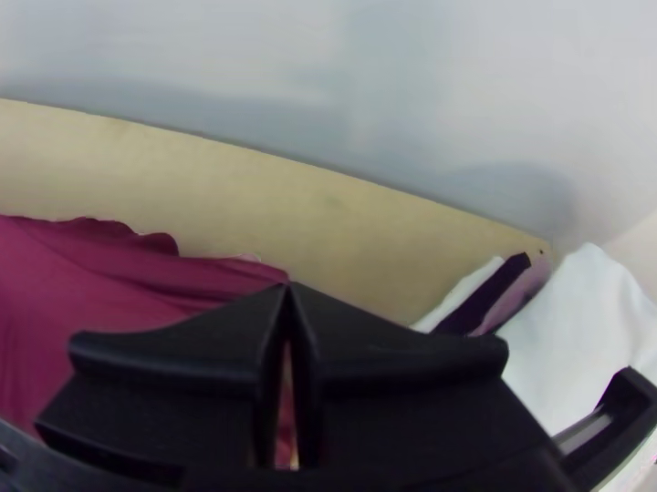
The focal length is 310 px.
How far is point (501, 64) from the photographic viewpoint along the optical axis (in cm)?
23.5

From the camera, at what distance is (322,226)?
324 mm

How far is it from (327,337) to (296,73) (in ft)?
1.03

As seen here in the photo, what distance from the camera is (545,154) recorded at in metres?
0.33

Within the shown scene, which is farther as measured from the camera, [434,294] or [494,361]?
[434,294]

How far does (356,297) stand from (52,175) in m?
0.41

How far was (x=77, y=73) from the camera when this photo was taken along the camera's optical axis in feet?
0.98

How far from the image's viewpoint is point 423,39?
234mm

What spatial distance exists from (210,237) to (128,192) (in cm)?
11.8

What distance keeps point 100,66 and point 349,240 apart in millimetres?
408

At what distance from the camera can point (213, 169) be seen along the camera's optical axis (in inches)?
12.88

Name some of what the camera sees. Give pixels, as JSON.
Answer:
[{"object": "shirt", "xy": [15, 291]}]

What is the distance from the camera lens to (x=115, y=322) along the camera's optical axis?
244mm

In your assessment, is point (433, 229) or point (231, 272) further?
point (433, 229)

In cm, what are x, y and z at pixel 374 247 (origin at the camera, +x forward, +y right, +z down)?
(32.6, 4.8, 0.2)

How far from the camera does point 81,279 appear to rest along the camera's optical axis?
0.802ft

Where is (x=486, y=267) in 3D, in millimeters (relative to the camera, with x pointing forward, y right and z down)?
(298, 166, 26)

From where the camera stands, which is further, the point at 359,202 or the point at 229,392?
the point at 359,202
